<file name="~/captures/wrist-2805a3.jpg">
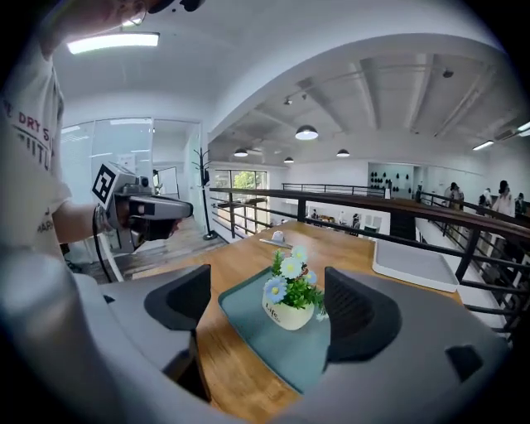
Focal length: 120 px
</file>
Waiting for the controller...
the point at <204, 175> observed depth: 212.9 centimetres
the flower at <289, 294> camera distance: 20.0 centimetres
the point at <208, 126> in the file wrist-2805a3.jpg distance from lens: 216.5 centimetres
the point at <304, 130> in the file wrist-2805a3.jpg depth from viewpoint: 236.5 centimetres
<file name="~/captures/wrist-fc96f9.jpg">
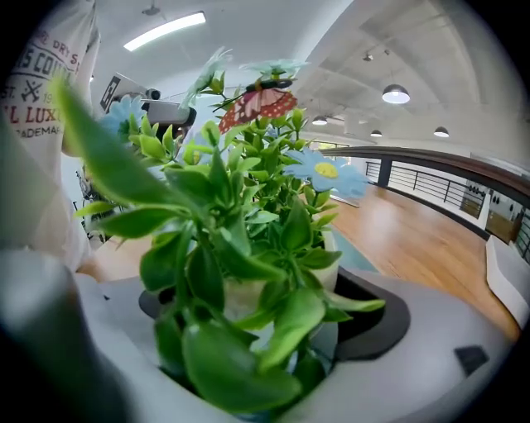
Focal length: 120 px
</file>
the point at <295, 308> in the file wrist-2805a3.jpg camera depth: 20.1 centimetres
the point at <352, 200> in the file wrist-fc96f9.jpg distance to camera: 33.8 centimetres
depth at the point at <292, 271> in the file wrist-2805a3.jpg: 20.3 centimetres
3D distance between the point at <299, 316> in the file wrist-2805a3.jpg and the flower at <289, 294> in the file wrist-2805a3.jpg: 6.3 centimetres
